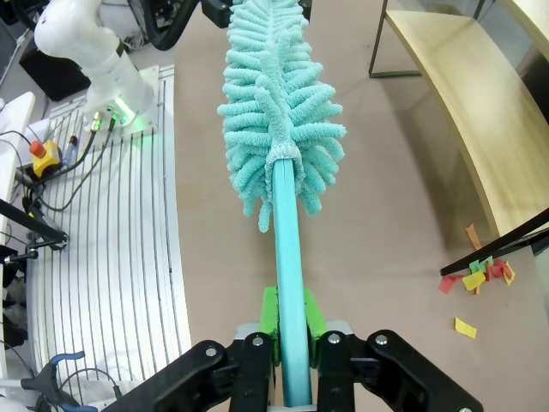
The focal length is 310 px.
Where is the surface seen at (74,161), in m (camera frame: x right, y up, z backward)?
(-0.535, 0.138, -0.705)

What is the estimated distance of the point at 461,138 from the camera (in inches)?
12.56

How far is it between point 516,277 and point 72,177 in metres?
1.012

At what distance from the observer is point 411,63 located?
1.873 feet

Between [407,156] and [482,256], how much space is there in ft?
0.784

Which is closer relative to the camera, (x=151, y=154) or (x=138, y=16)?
(x=151, y=154)

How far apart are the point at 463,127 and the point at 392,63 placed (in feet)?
1.073

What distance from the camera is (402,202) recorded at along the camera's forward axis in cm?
46.4

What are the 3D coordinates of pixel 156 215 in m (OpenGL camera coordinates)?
(-0.255, -0.004, -0.644)

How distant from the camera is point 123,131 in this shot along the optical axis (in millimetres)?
717

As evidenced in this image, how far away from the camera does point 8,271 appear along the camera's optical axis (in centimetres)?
54.9

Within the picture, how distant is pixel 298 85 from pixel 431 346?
41.2 cm

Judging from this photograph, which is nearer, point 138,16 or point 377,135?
point 377,135

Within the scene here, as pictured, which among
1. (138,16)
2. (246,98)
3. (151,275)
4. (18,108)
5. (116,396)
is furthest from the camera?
(138,16)

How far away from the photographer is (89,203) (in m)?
0.667

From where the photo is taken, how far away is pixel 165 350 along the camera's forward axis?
539 mm

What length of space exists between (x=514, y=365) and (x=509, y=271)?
6.33 inches

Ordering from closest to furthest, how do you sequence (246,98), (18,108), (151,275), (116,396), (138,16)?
(246,98)
(116,396)
(151,275)
(18,108)
(138,16)

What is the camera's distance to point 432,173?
0.478 m

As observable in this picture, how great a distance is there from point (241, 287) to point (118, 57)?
575 millimetres

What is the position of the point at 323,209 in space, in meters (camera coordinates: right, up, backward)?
(0.077, 0.005, -0.470)

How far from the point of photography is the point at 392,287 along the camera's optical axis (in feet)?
1.377
